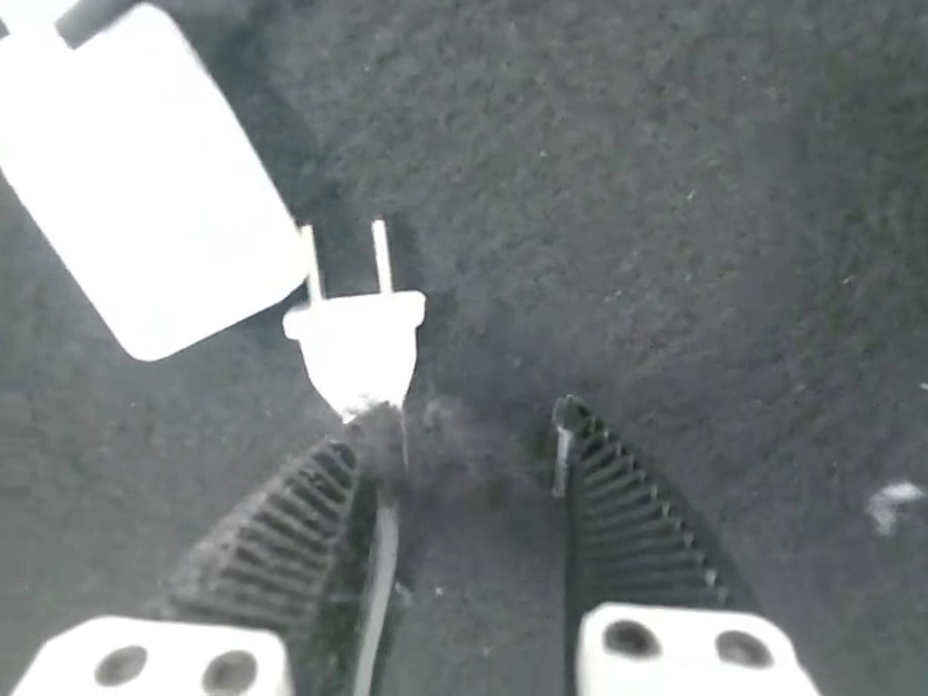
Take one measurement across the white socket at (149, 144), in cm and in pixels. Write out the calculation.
Physical size ≈ 3.6 cm
Edges: (33, 220), (223, 97)
Size in pixels = √((223 − 33)² + (220 − 97)²) = 226 px
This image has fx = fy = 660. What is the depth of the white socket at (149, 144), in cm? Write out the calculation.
Depth = focal length × physical size / size in pixels = 660 × 3.6 / 226 = 10.5 cm
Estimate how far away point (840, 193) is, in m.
0.12
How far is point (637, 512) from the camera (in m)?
0.10
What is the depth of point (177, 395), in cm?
13.3
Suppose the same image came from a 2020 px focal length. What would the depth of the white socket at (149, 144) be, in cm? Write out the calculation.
Depth = focal length × physical size / size in pixels = 2020 × 3.6 / 226 = 32.2 cm
